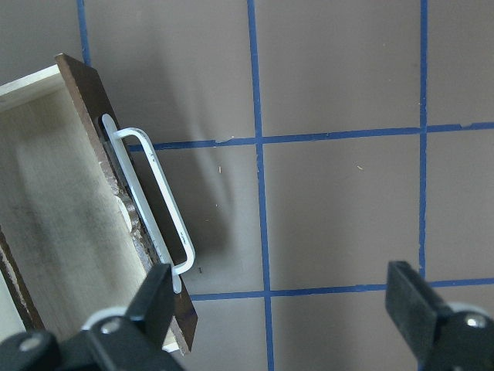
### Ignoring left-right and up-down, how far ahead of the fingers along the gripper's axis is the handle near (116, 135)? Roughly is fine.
The approach-axis offset between the TCP and the handle near (116, 135) is 21 centimetres.

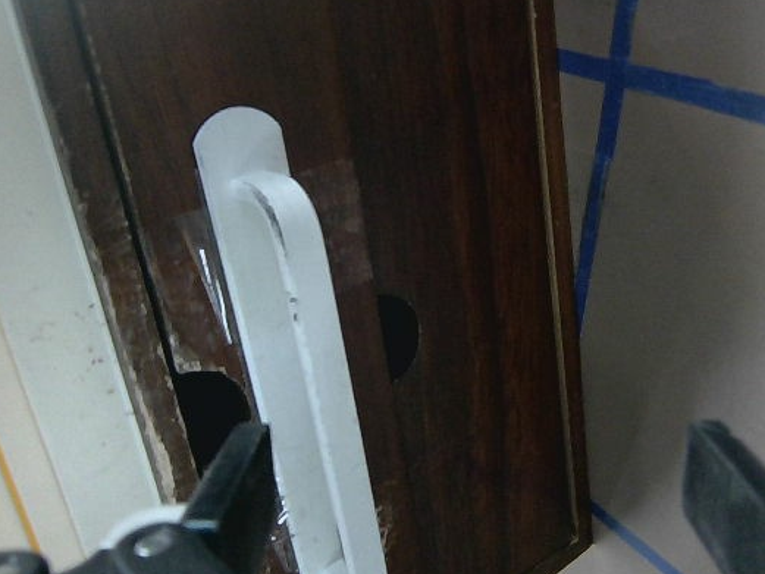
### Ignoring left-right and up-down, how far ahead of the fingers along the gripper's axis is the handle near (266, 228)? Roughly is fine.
The approach-axis offset between the TCP and the handle near (266, 228) is 7 centimetres.

